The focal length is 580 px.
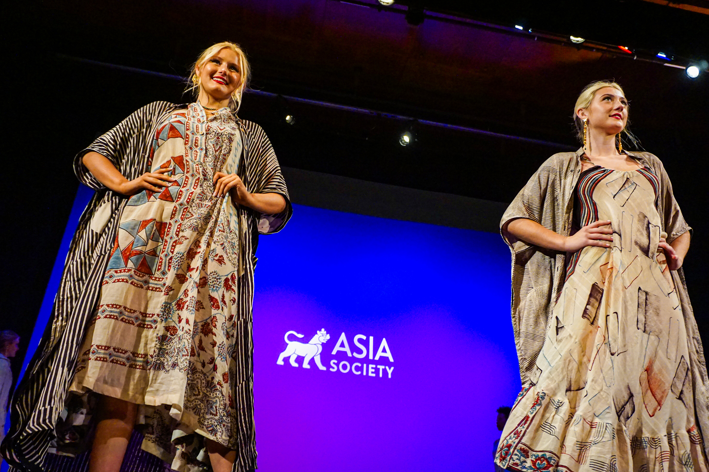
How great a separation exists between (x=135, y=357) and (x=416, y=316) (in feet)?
12.5

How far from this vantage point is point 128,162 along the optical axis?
82.6 inches

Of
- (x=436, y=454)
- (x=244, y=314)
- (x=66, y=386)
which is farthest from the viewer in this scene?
(x=436, y=454)

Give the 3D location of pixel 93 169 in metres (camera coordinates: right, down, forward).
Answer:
(-0.88, -0.22, 1.98)

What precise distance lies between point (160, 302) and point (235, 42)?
3770mm

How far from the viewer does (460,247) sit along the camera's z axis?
570 centimetres

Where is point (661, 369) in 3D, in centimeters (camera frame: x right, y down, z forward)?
(91, 40, 170)

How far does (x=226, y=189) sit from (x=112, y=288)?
50 centimetres

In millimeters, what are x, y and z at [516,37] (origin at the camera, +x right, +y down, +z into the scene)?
(1304, -1596, 4666)

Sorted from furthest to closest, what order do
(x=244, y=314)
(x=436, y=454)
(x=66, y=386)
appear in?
(x=436, y=454) → (x=244, y=314) → (x=66, y=386)

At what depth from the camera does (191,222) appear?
1.87m

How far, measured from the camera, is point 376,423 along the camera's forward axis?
4763mm

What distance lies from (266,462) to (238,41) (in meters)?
3.50

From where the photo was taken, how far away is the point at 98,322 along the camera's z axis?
1.64m

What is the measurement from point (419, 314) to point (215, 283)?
11.9 ft

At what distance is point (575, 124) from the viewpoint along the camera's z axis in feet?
8.56

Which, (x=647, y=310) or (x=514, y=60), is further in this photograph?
(x=514, y=60)

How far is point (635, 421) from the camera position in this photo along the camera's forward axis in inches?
63.5

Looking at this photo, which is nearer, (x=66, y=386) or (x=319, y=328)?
(x=66, y=386)

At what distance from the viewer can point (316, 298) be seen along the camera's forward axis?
5.09m

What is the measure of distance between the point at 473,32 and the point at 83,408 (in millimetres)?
4081

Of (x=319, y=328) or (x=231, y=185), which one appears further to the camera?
(x=319, y=328)

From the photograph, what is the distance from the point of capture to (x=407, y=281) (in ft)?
17.7
